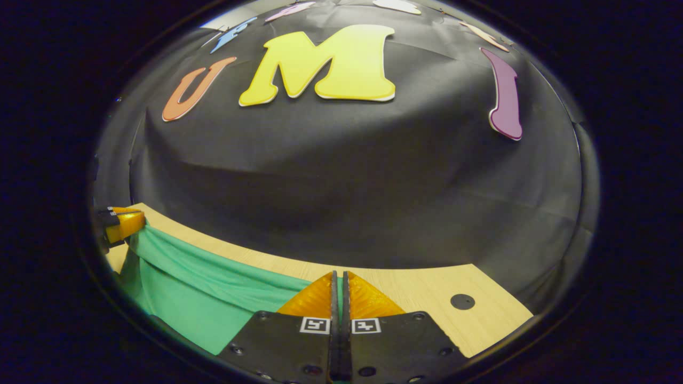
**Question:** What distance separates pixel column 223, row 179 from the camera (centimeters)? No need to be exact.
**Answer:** I'd estimate 32 cm.

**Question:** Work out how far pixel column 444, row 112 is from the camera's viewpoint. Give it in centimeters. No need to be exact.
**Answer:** I'd say 24 cm.

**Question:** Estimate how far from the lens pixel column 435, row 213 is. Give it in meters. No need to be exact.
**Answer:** Pixel column 435, row 213 sits about 0.30 m away.

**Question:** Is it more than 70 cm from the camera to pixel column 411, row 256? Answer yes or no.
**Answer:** No.

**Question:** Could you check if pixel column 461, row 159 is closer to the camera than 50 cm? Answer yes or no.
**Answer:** Yes.

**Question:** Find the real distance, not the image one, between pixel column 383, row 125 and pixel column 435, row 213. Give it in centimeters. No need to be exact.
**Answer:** Best guess: 22 cm.

